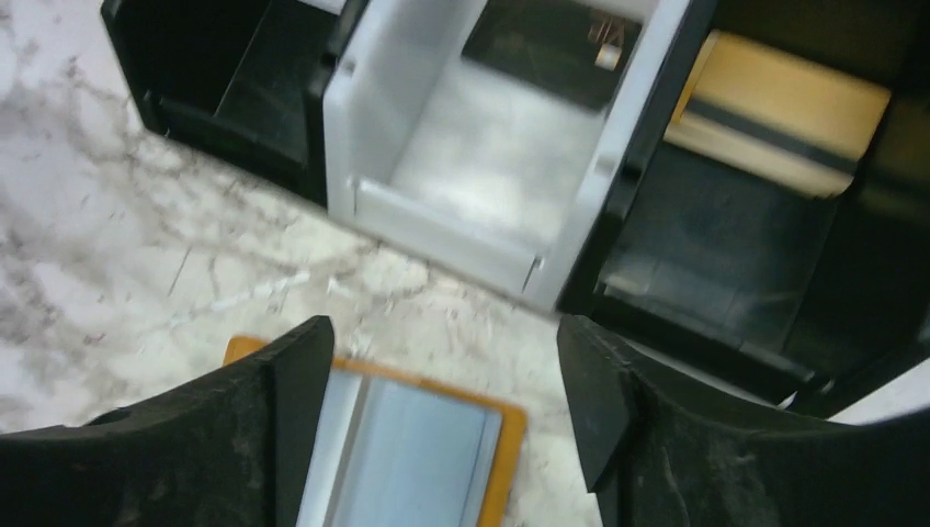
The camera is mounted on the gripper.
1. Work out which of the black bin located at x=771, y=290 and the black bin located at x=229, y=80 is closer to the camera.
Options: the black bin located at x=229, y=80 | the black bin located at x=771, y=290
the black bin located at x=771, y=290
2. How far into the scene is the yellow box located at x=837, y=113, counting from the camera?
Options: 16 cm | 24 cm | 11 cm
24 cm
